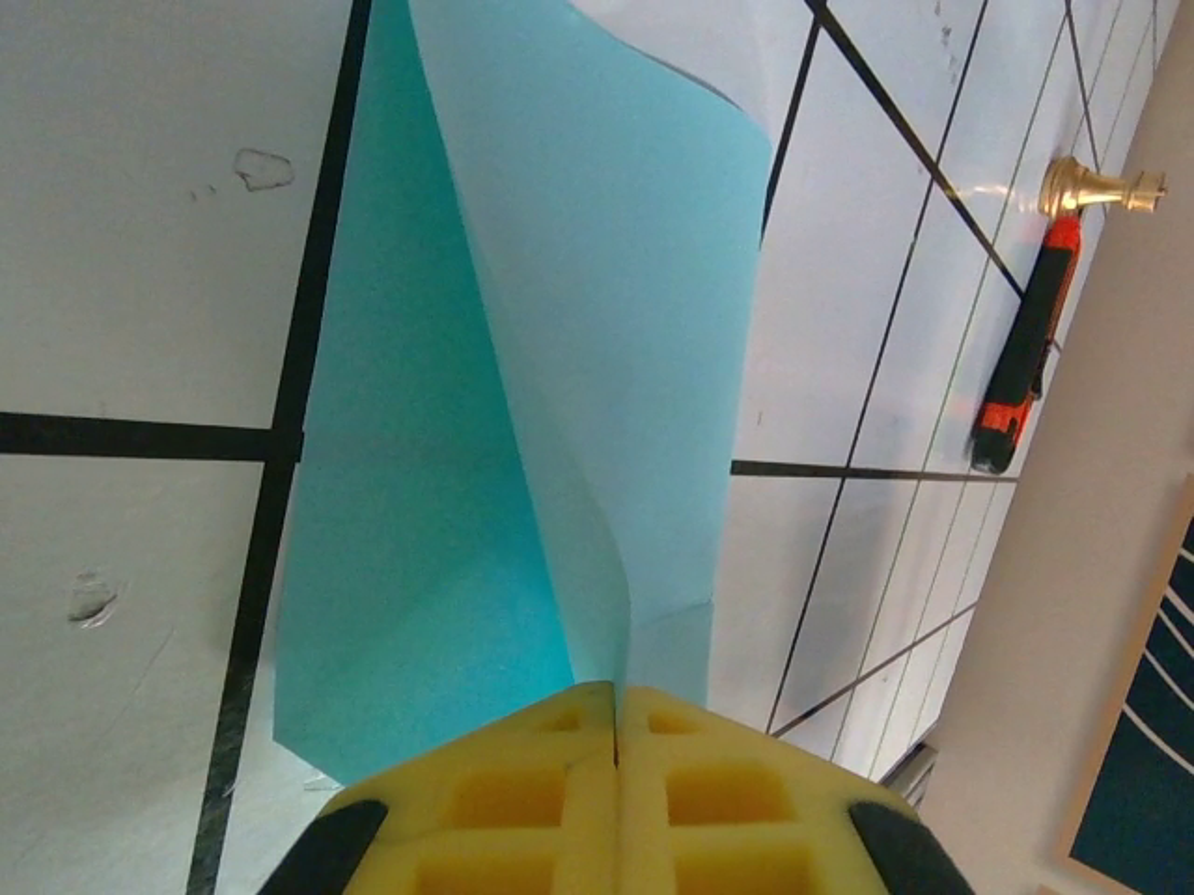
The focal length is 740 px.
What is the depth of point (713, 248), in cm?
14.7
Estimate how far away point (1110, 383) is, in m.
0.567
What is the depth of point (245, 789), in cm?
9.8
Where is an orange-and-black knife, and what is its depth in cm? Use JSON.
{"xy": [1017, 381], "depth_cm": 37.7}
